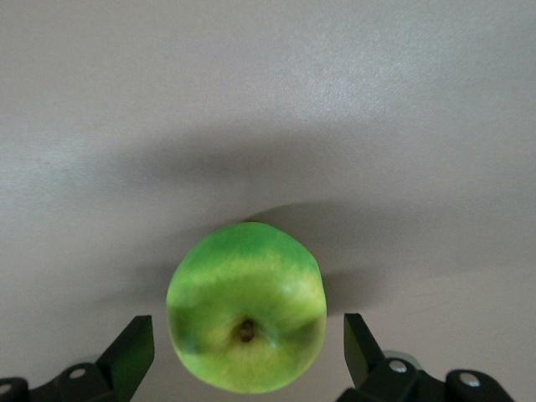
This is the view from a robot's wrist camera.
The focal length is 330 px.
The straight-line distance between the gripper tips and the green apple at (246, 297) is 0.030 m.
